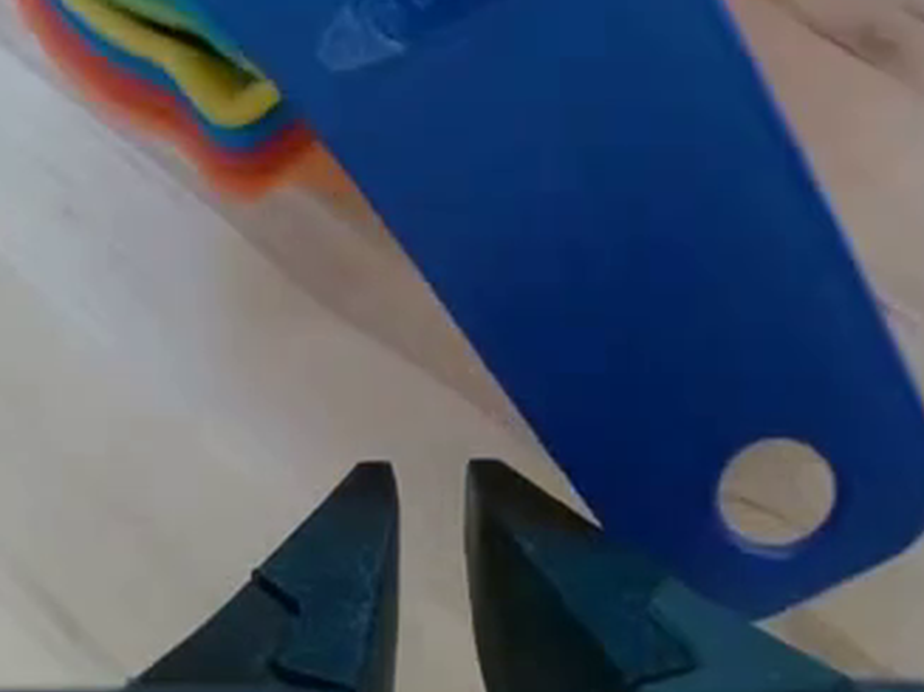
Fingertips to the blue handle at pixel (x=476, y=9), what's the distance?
~0.057 m

